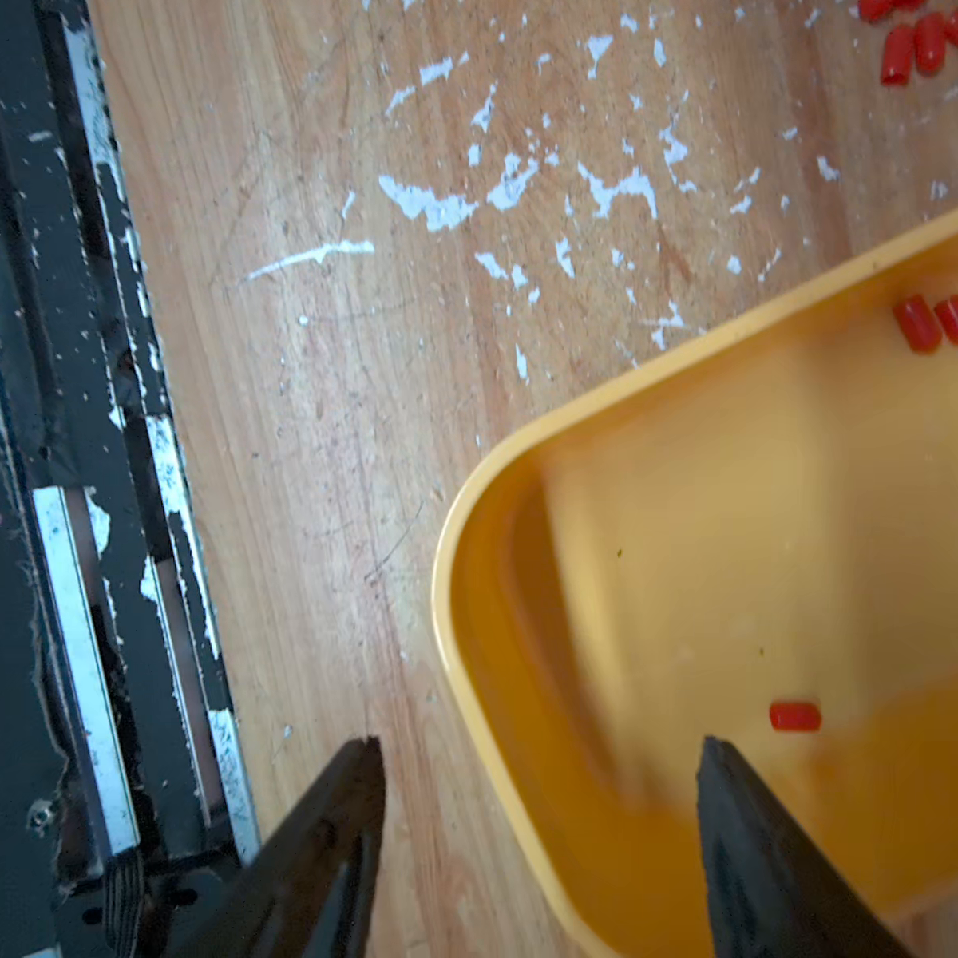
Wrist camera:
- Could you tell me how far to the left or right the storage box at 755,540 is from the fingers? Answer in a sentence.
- To be in line with the storage box at 755,540, the fingertips should slide 3.1 in right.
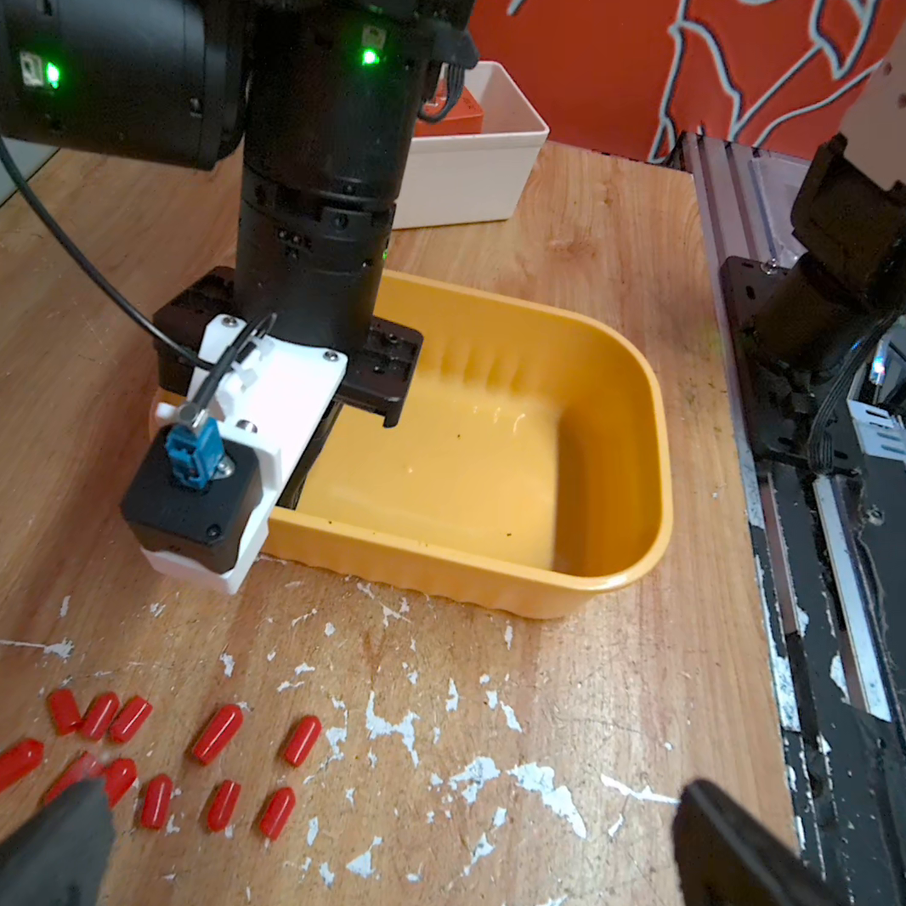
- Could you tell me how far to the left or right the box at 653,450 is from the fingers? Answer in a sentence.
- To be in line with the box at 653,450, the fingertips should slide 5.2 in right.
